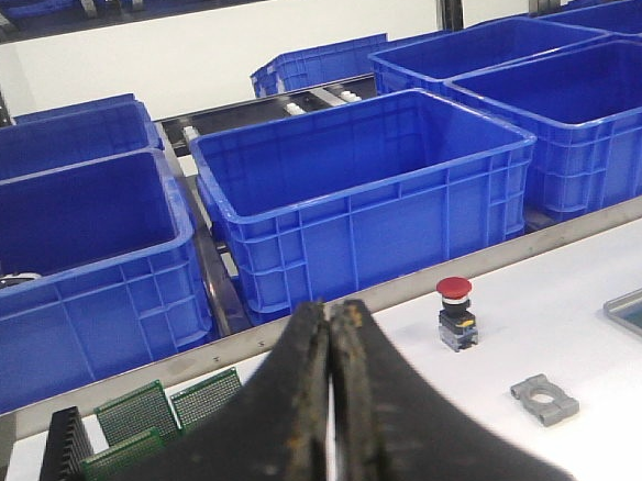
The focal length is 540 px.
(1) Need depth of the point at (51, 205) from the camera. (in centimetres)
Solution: The camera is 78.6 centimetres from the point at (51, 205).
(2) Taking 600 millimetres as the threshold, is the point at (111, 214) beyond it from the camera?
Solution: Yes
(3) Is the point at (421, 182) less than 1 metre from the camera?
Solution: Yes
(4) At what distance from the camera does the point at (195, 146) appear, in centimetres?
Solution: 80.0 centimetres, roughly.
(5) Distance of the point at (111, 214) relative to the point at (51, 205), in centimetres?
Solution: Looks like 8.1 centimetres.
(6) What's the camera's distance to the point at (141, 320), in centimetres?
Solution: Its depth is about 59.5 centimetres.
